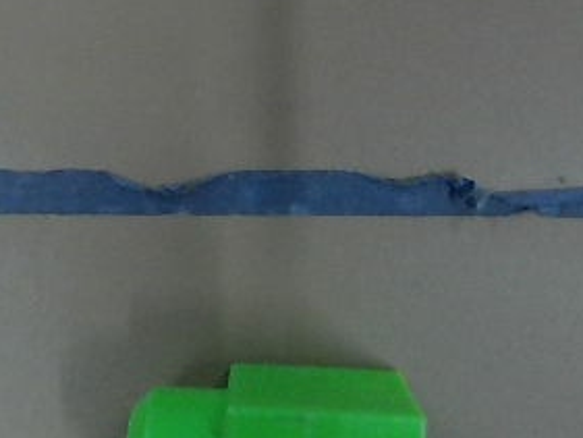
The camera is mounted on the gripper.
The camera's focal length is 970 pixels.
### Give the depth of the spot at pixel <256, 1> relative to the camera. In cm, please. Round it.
21 cm

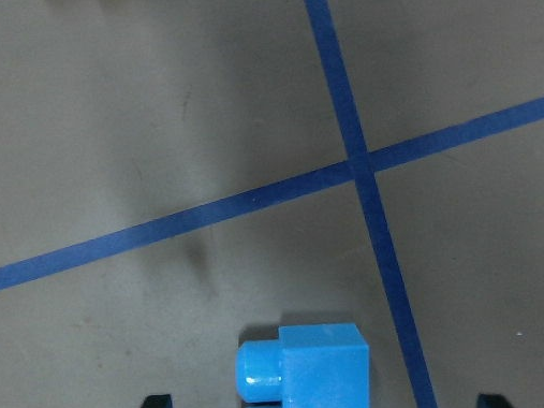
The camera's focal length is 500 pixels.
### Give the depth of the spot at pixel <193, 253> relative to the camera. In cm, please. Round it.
23 cm

